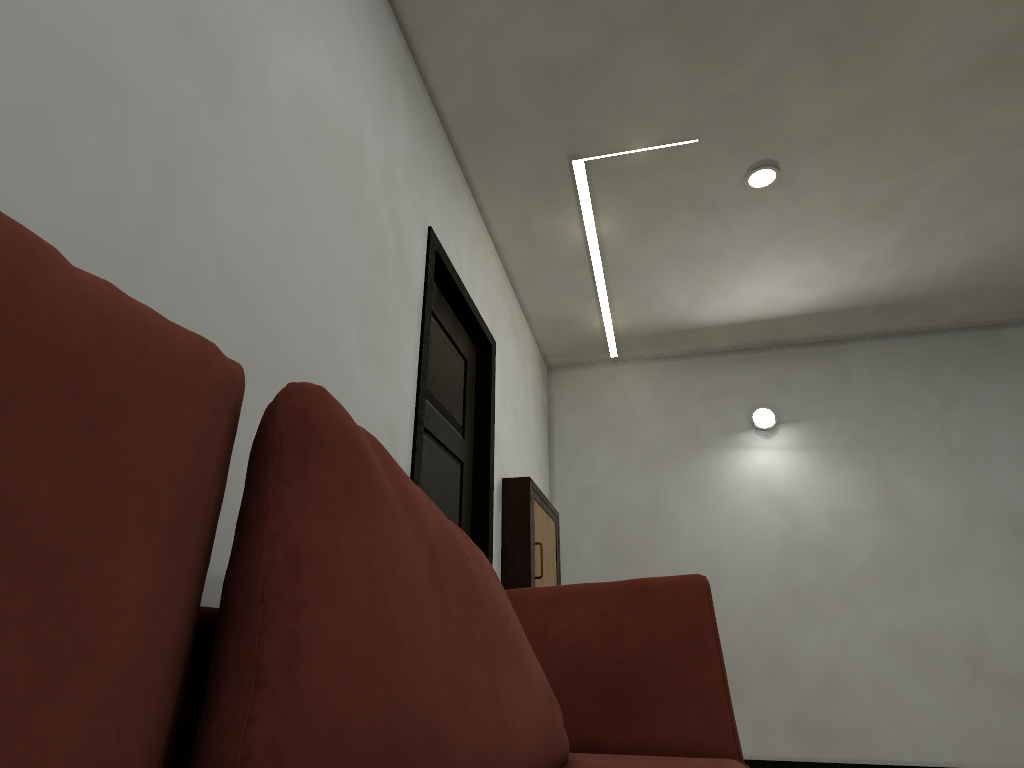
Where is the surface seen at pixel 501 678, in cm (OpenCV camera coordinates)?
(-1.7, 46.4, 95.4)

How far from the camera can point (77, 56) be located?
2.799 feet

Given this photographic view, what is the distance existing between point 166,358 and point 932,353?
4.794 metres

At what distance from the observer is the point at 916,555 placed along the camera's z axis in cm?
369.3

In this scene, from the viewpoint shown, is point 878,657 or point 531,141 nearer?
point 531,141

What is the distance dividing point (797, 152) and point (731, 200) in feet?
1.209

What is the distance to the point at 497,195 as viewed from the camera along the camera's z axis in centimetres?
296.4

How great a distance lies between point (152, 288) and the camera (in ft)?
3.109

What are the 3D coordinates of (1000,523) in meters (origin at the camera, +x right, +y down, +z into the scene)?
(2.950, 0.842, 3.657)

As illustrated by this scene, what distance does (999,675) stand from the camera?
11.071 ft

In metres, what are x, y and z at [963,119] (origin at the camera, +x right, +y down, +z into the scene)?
(1.888, -1.106, 2.533)

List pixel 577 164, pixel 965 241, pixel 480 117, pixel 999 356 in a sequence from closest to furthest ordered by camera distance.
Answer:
pixel 480 117
pixel 577 164
pixel 965 241
pixel 999 356

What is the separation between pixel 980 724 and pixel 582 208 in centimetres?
352.9

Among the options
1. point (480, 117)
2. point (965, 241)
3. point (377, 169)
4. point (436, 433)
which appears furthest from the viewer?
point (965, 241)

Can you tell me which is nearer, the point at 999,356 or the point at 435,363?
the point at 435,363

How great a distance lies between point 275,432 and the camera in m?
0.716

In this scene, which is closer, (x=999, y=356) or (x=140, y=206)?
(x=140, y=206)

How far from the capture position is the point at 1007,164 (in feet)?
9.076

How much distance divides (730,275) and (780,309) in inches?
23.58

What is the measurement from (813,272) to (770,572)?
1.877 metres

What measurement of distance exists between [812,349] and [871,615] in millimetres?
1783

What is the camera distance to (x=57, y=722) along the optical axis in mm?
396

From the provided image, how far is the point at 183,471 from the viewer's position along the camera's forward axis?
1.832 ft
